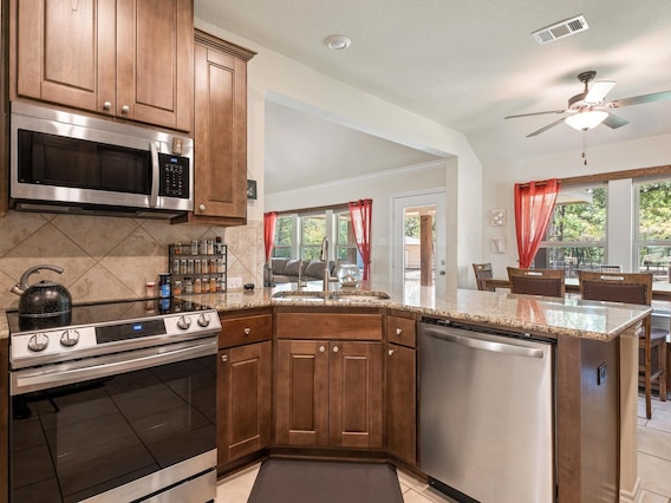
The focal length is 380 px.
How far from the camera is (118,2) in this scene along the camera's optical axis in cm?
185

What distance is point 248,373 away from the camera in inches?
81.0

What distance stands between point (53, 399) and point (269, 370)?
1.04 metres

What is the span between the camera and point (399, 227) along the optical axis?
6.01 metres

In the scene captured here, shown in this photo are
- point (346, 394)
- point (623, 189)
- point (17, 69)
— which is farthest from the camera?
point (623, 189)

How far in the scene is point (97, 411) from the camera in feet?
4.79

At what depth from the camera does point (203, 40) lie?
224 cm

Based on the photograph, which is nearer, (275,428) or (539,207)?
(275,428)

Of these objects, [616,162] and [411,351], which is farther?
[616,162]

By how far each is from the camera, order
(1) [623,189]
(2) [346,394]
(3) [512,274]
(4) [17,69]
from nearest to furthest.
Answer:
(4) [17,69], (2) [346,394], (3) [512,274], (1) [623,189]

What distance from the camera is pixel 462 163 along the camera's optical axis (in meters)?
5.06

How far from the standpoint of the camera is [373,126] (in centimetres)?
379

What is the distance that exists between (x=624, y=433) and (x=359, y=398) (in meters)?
1.26

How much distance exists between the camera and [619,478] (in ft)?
6.03

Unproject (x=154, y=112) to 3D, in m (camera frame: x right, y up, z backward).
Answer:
(-0.97, 0.74, -1.97)

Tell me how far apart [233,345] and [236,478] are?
75 cm

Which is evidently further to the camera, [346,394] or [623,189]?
[623,189]

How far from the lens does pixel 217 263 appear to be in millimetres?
2540

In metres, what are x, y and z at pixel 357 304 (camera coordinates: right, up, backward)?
(0.12, -0.29, -2.11)

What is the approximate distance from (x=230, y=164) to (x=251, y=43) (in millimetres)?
1100

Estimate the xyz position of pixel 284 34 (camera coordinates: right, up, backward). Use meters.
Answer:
(-0.37, 1.56, -2.70)

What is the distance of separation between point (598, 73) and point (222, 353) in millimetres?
3860

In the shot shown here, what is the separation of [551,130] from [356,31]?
9.92 ft
